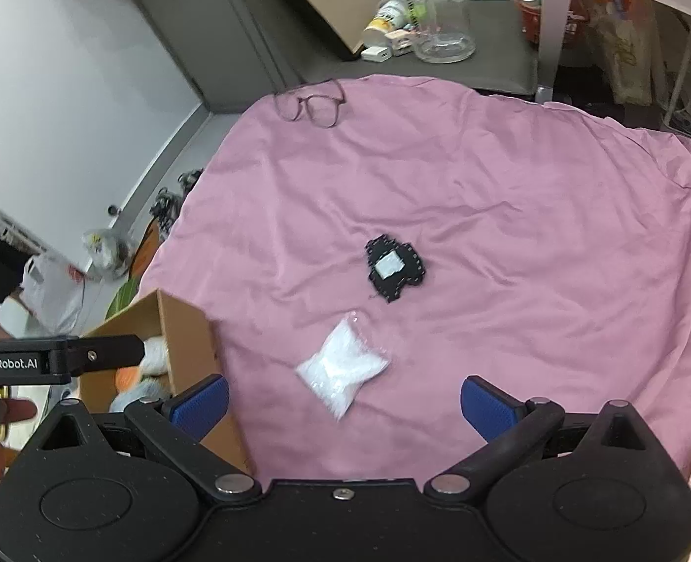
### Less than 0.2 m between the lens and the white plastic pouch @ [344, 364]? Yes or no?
No

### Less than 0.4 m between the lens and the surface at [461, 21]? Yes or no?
No

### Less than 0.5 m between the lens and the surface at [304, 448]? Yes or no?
Yes

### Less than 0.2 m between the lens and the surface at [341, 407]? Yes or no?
No

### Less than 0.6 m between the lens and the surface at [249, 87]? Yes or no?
No

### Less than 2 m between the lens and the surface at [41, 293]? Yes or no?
Yes

